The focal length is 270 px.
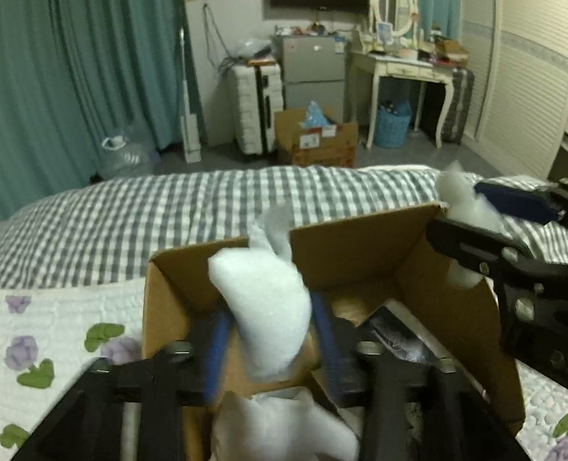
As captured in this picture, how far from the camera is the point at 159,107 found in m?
1.669

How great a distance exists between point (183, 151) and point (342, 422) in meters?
2.042

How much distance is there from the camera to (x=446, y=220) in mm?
110

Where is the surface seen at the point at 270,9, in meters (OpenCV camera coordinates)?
(-0.066, -1.472, 1.341)

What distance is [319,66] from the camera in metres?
1.391

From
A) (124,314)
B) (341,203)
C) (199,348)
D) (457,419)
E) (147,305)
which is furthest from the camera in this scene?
(341,203)

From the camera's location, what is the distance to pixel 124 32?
47.66 inches

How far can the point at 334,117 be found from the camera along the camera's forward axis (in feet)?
5.424

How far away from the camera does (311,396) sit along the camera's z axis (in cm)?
16.9

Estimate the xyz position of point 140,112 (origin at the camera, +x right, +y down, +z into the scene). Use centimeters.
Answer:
(-104.6, -87.2, 163.3)

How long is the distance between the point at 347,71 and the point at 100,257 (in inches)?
78.52

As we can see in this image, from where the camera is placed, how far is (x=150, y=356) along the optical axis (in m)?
0.119

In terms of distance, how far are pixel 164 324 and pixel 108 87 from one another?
2.037 m

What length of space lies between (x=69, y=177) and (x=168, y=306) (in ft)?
5.632

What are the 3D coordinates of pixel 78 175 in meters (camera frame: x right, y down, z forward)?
(-1.361, -0.370, 1.376)

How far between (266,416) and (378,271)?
165mm

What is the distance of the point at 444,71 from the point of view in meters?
1.437

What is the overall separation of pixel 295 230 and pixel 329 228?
2.3 centimetres

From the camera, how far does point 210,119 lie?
1.794 metres

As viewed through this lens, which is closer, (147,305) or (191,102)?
(147,305)

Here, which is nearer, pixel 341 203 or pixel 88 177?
pixel 341 203

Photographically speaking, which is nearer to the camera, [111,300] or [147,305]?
[147,305]

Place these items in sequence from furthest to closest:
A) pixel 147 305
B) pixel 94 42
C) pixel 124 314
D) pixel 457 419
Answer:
pixel 94 42, pixel 124 314, pixel 147 305, pixel 457 419
